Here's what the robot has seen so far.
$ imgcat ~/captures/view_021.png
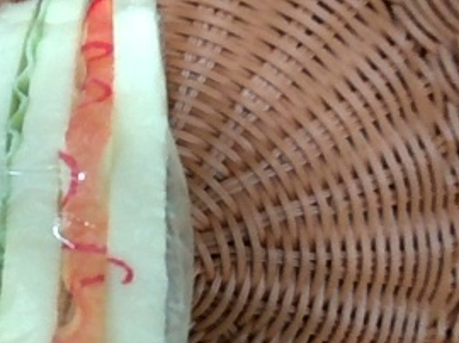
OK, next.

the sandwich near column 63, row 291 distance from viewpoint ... 13.0 centimeters.
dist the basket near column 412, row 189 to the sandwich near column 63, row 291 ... 12.8 centimeters.
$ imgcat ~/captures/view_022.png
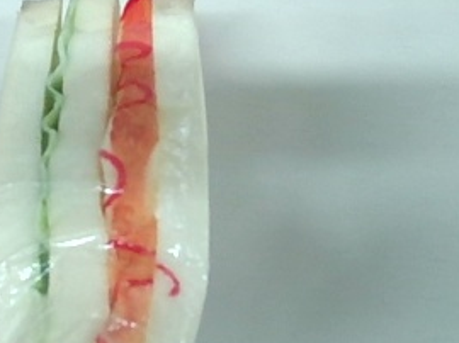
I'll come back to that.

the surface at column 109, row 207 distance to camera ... 12.8 centimeters.
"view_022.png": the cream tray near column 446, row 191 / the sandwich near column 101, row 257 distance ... 18.2 centimeters.
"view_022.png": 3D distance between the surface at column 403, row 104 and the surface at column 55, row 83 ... 16.0 centimeters.
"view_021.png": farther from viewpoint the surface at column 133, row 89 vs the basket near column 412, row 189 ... The basket near column 412, row 189.
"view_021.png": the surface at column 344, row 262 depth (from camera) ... 22.3 centimeters.
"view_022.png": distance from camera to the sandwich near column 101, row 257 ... 12.5 centimeters.
